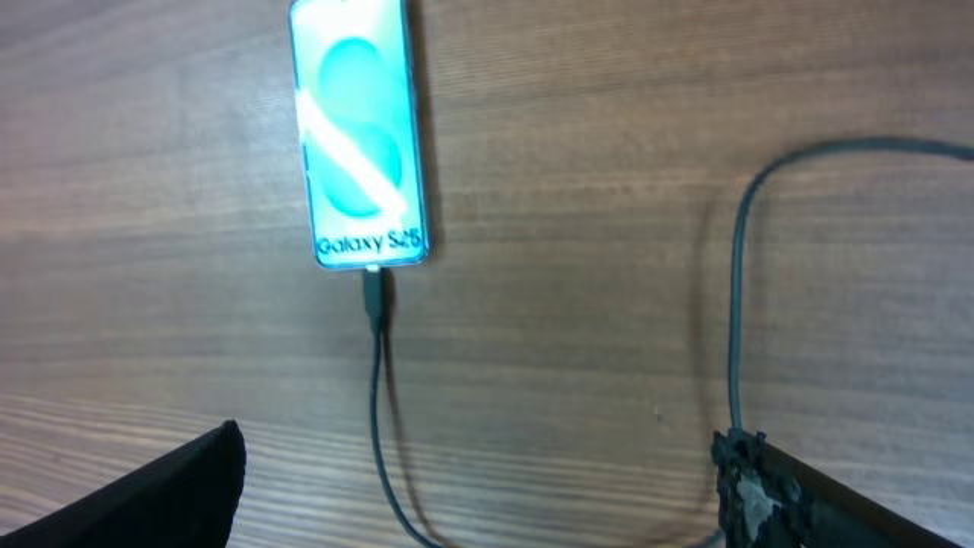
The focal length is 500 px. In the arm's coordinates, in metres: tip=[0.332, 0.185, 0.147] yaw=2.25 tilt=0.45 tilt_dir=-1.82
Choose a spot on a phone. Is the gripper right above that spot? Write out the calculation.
Phone: pixel (350, 32)
Where the gripper would land: (570, 321)
Error right in the image ≈ -0.115 m
Error up in the image ≈ 0.148 m
Image right, in the arm's axes = (cos(yaw), sin(yaw)) = (cos(2.25), sin(2.25)) = (-0.628, 0.778)
Image up, in the arm's axes = (-sin(yaw), cos(yaw)) = (-0.778, -0.628)
Move = error right × image right + error up × image up = -0.115 × (-0.628, 0.778) + 0.148 × (-0.778, -0.628) = (-0.043, -0.182) m
Target = tip + move = (0.332, 0.185) + (-0.043, -0.182) = (0.289, 0.003) m
Length of the move = √((-0.043)² + (-0.182)²) = 0.187 m
Lined up (within 0.02 m)? 0.187 ≥ 0.02, so no
